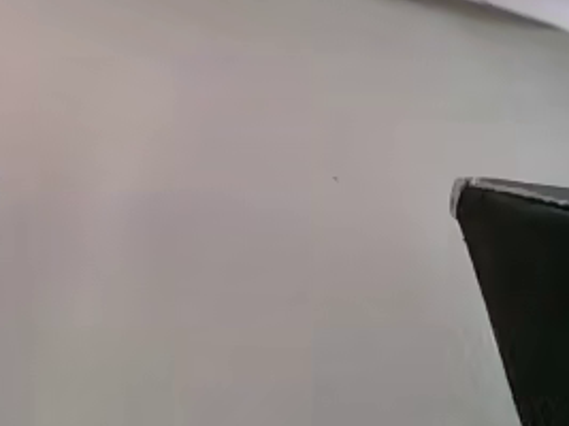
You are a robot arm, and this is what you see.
> Which one is closer up, the spot at pixel (542, 382) or the spot at pixel (118, 401)? Tell me briefly.
The spot at pixel (542, 382), I think.
> In this picture, how far from the camera is the spot at pixel (518, 211)? Give it in inches. Tell me briefly.
Around 4 in.
> I want to know how far the spot at pixel (540, 420) is from the camera. Give it in inches. Tell me briefly.
It's 4 in away.
> Please compute the straight-line distance between the spot at pixel (118, 401) and the spot at pixel (542, 382). Give it in inches. Tell me briefly.
It comes to 2 in.
